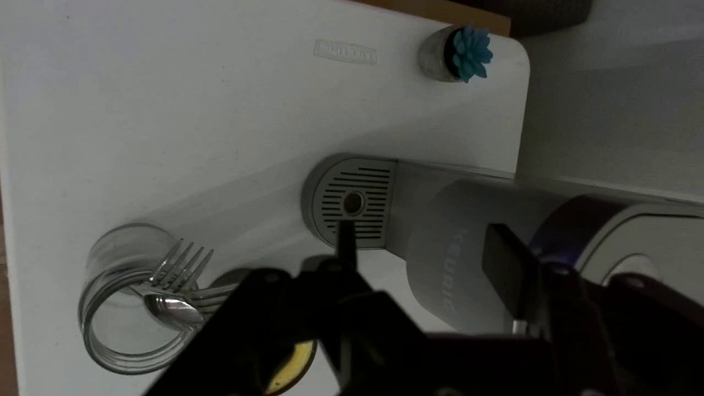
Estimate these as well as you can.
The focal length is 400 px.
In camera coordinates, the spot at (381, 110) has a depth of 0.48 m.
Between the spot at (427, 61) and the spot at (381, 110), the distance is 0.08 m.
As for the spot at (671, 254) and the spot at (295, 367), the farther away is the spot at (295, 367).
